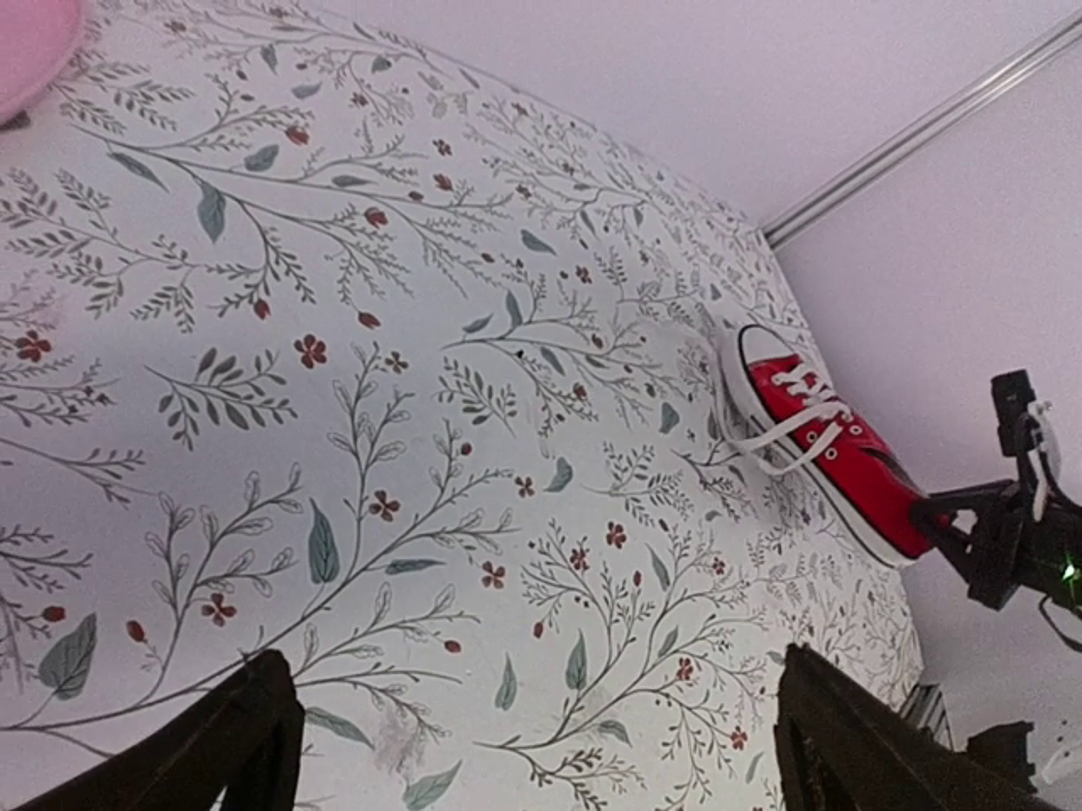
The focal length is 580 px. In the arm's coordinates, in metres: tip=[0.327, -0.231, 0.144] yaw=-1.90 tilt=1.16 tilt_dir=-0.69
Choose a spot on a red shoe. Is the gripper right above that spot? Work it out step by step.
Red shoe: at (783, 396)
Going straight down, the gripper lands at: (301, 696)
Offset right in the picture ~ 0.313 m
Offset up in the picture ~ 0.233 m
Picture right, in the arm's axes = (cos(yaw), sin(yaw)) = (cos(-1.90), sin(-1.90)) = (-0.323, -0.946)
Picture up, in the arm's axes = (-sin(yaw), cos(yaw)) = (0.946, -0.323)
Move = offset right * picture right + offset up * picture up = 0.313 * (-0.323, -0.946) + 0.233 * (0.946, -0.323) = (0.119, -0.371) m
Target = tip + move = (0.327, -0.231) + (0.119, -0.371) = (0.446, -0.602) m
Length of the move = sqrt(0.119**2 + (-0.371)**2) = 0.390 m
Lined up (within 0.02 m)? 0.390 >= 0.02, so no
